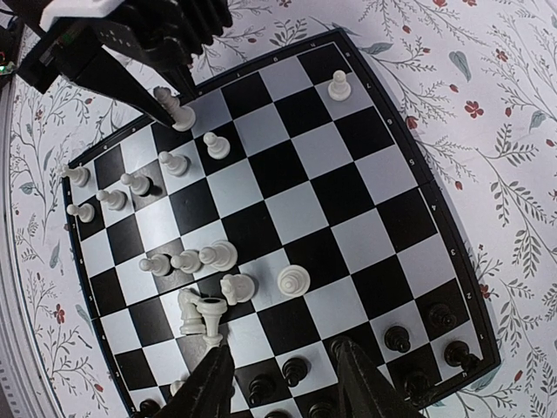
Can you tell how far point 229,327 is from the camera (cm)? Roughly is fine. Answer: 18 cm
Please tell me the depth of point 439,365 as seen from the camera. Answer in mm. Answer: 155 mm
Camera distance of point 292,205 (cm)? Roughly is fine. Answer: 19 cm
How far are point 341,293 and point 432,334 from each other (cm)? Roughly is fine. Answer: 7 cm
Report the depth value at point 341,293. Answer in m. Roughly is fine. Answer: 0.17 m
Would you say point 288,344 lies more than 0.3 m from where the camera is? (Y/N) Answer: N
